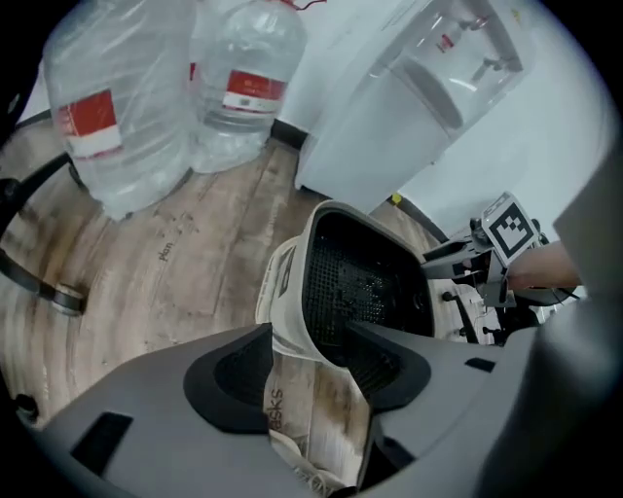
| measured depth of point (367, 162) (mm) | 350 |
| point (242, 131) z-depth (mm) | 319 |
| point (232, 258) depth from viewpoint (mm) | 273 |
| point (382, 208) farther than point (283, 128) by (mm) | 196 |
